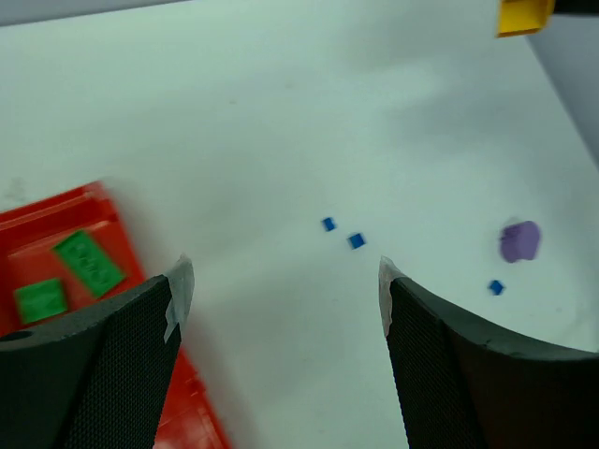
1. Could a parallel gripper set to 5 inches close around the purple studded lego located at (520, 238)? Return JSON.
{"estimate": true}
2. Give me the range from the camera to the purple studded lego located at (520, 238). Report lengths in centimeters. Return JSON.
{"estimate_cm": 52}
